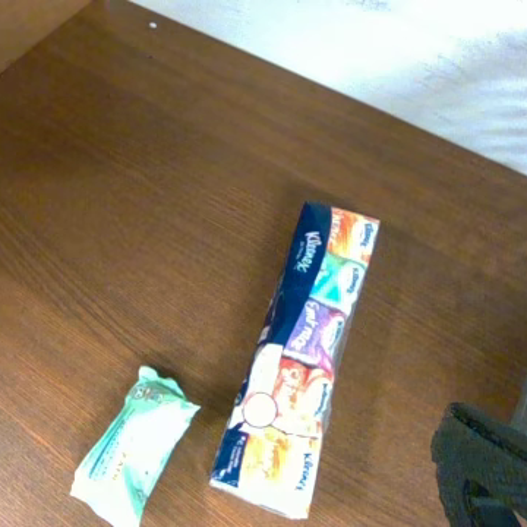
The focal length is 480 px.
If the image were mistakenly rotated 180 degrees, which side of centre would the small teal packet seen at <120, 469> land on, left or right? right
In Hebrew reading order, which of the colourful tissue multipack seen at <273, 436> or the small teal packet seen at <120, 469> would be read last? the small teal packet
